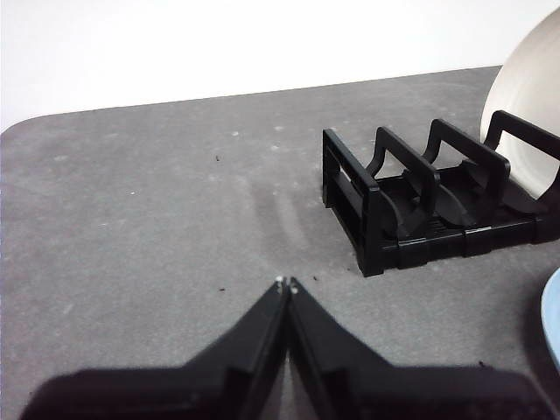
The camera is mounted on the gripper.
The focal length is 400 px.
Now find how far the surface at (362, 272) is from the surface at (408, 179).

12.5 centimetres

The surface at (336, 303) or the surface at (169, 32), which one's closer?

the surface at (336, 303)

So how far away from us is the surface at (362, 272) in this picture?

30.9 centimetres

